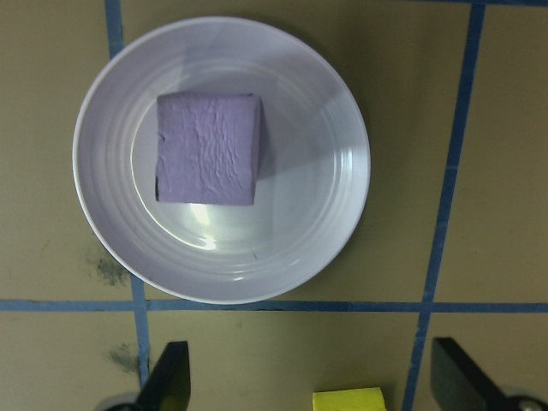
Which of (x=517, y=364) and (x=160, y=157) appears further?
(x=517, y=364)

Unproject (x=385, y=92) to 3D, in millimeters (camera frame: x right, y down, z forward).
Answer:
(75, -78, 278)

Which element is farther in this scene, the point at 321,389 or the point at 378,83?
the point at 321,389

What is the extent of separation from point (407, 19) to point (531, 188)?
16.1cm

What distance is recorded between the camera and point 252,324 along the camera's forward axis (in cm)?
33.5

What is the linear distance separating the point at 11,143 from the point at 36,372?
20.2 cm

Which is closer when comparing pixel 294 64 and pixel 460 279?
pixel 294 64

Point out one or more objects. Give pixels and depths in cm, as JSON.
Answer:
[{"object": "purple block", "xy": [207, 147], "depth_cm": 22.1}]

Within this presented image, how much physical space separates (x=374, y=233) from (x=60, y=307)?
0.862 feet

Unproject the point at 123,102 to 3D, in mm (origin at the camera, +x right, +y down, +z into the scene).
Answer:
(-102, -66, 261)

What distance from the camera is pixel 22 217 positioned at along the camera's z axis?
29.9 cm

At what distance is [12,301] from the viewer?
1.054 feet

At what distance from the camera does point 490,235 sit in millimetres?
316

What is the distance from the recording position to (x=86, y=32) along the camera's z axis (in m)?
0.261

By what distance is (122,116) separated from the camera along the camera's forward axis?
0.265 meters

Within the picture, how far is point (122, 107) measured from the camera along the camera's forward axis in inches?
10.32

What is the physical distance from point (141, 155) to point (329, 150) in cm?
13.3

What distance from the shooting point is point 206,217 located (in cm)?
29.9
